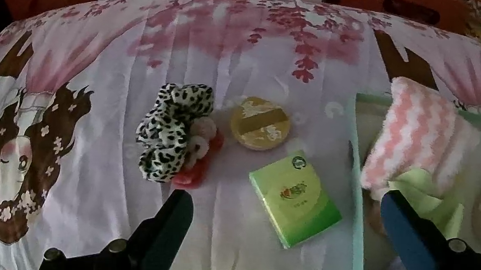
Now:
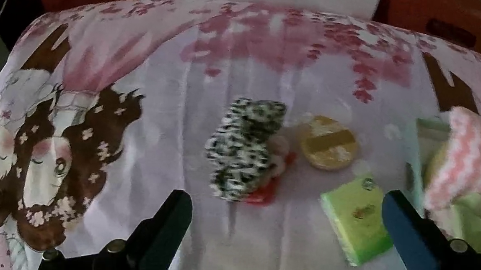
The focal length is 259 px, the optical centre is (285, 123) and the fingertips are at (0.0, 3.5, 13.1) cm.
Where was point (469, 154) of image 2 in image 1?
[406, 125]
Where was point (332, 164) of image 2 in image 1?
[262, 143]
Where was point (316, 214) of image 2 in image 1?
[247, 195]
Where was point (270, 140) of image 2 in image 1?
[195, 122]
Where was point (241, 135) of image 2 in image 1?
[161, 117]
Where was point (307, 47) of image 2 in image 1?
[248, 32]
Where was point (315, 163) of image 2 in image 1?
[245, 143]
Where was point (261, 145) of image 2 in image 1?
[179, 126]
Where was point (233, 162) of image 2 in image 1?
[155, 144]
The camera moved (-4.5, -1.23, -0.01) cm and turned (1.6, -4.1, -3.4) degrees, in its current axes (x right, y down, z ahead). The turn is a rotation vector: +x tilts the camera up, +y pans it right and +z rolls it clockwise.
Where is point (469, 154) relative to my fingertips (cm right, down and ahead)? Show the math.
Match in image 1: (406, 125)
Lens distortion: too large to triangulate
Depth by eye ~ 15.9 cm
Right of the camera ~ 14.0 cm
Down from the camera ~ 2.3 cm
From the fingertips = (right, down, depth) - fingertips = (14.0, 2.3, 15.9) - (0.0, 3.5, 13.1) = (14.0, -1.2, 2.8) cm
Between the fingers? no
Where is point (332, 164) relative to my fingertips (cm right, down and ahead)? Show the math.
Match in image 1: (262, 143)
Lens distortion: small
Corrected for the turn = (262, 143) rotated by (-1.6, 4.1, 3.4) degrees = (279, 149)
Parallax in x = 279 - 332 = -53 px
Pixels from centre = 279 - 285 = -6 px
Depth = (focal length * move right - pixels from centre * move ahead) / parallax = (259 * (-4.5) - (-6) * (-0.01)) / (-53) = (-1165.5 - 0.06) / (-53) = -1165.56 / (-53) = 22.0 cm
Right of the camera = (x - centre x) * depth / focal length = (332 - 285) * 22.0 / 259 = 4.0 cm
Down from the camera = (y - centre y) * depth / focal length = (164 - 123) * 22.0 / 259 = 3.5 cm
From the fingertips = (right, down, depth) - fingertips = (4.0, 3.5, 22.0) - (0.0, 3.5, 13.1) = (4.0, 0.0, 8.9) cm
Between the fingers? no
